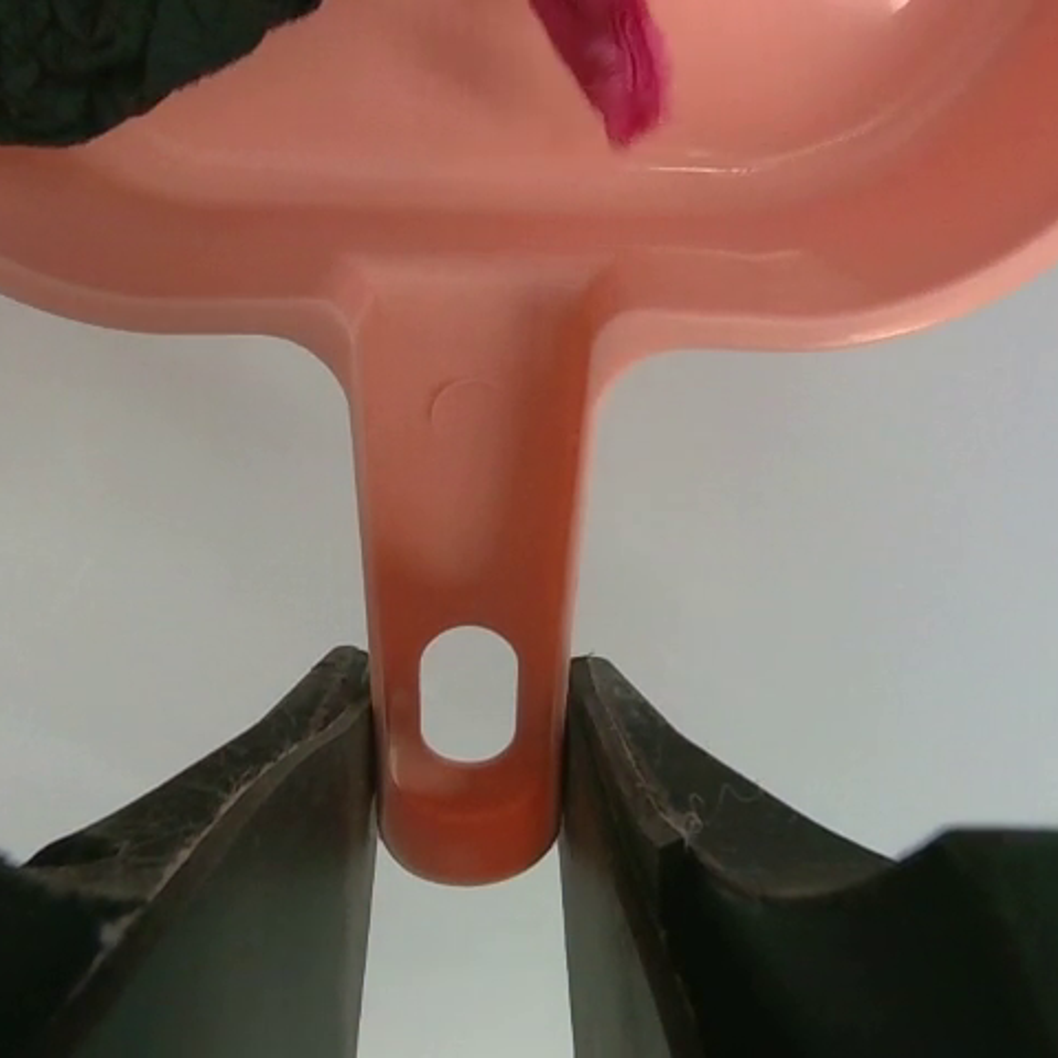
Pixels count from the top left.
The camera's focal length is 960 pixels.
would the handle be more than 10 mm across
Return JSON.
Answer:
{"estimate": true}
